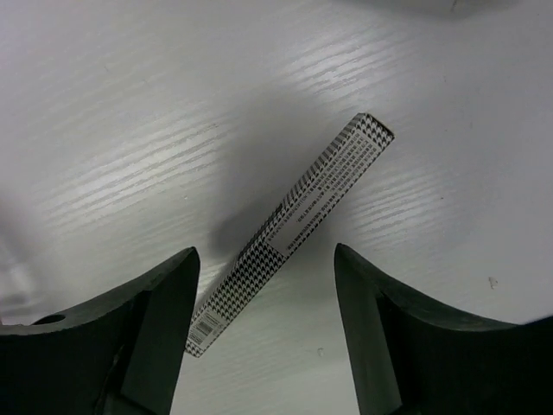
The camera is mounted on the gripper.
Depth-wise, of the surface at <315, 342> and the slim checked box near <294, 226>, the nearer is the slim checked box near <294, 226>.
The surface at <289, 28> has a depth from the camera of 138 millimetres.
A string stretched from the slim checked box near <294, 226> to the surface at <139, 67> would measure 94 millimetres.
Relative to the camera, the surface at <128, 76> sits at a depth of 144 millimetres.
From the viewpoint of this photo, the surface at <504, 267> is 163 millimetres away.
